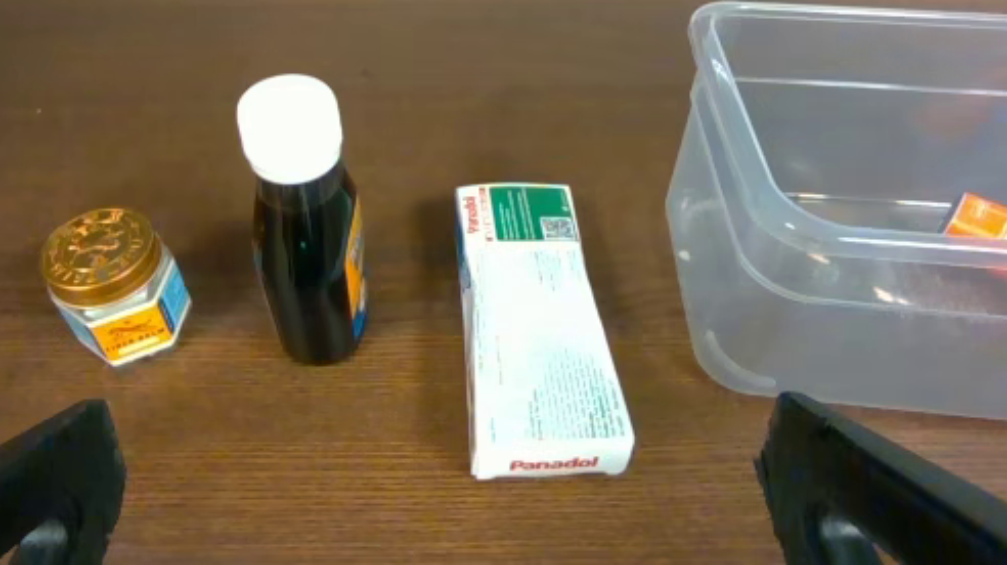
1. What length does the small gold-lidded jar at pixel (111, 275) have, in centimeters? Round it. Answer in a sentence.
In real life, the small gold-lidded jar at pixel (111, 275) is about 6cm long.
